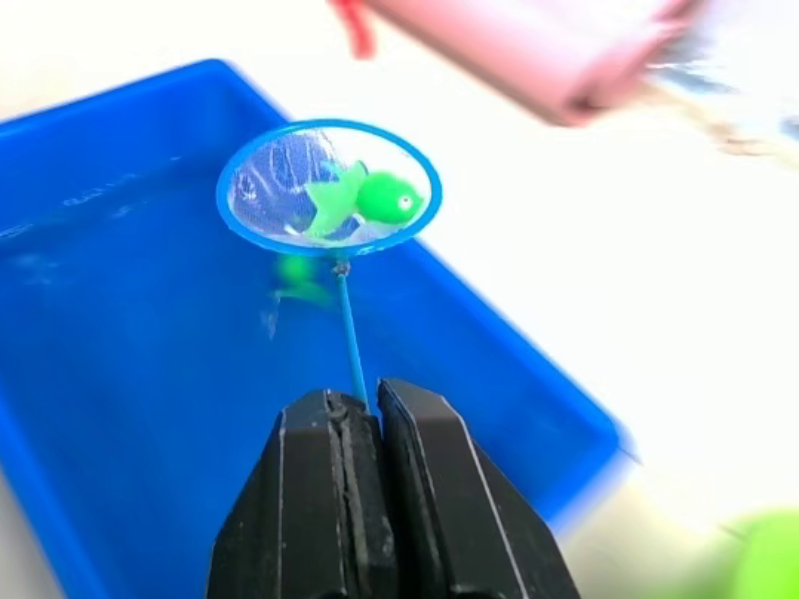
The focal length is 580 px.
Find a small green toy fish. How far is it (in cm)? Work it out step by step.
Location: (386, 199)
Endpoints: (312, 203), (412, 187)
Size in the image = sqrt((412 - 312)**2 + (203 - 187)**2) = 101 px
True size ~ 3.5 cm
Distance from the camera = focal length * true size / size in the image = 580 * 3.5 / 101 = 20.1 cm
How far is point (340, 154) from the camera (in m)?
0.206
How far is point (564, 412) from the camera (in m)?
0.218
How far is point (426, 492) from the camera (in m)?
0.064
